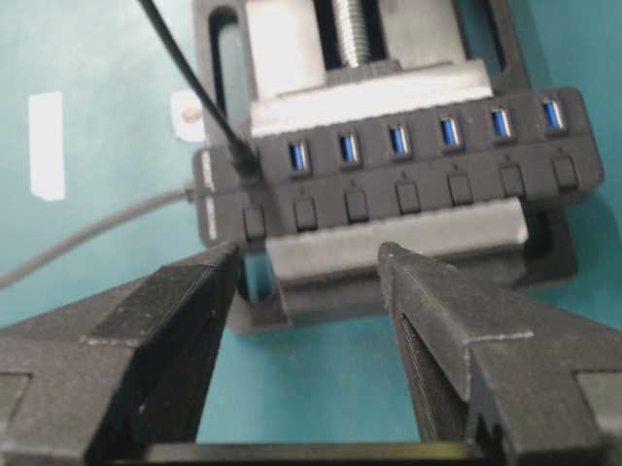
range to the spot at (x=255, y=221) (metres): 0.255
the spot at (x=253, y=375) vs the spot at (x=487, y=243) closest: spot at (x=487, y=243)
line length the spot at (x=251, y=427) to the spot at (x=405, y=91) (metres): 0.165
